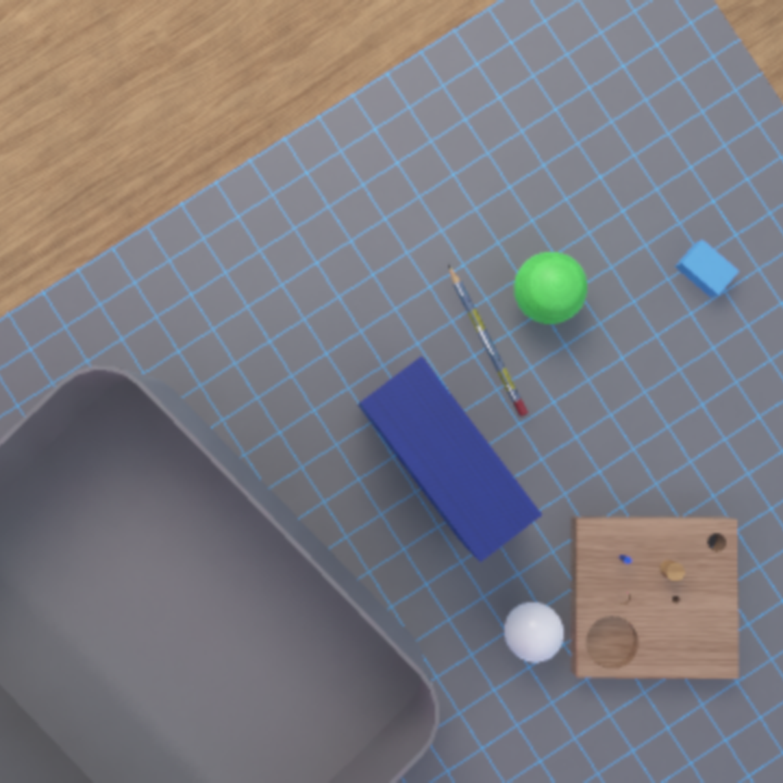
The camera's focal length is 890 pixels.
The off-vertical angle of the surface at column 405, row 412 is 90°.
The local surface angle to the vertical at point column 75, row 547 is 90°.
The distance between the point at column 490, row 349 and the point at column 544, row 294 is 7 centimetres.
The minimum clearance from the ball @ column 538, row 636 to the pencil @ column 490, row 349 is 15 centimetres.
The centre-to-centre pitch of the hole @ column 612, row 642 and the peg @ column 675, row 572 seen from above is 7 centimetres.
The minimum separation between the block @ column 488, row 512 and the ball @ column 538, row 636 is 6 centimetres.
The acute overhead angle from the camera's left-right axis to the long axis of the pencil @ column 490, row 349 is 63°.
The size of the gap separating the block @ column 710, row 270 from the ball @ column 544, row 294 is 8 centimetres.
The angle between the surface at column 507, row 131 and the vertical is 90°.
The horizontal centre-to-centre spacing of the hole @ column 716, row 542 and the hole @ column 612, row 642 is 12 centimetres.
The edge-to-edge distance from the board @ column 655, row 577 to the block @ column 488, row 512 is 5 centimetres.
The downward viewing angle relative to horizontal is 86°.
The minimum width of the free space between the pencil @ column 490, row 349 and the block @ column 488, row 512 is 5 centimetres.
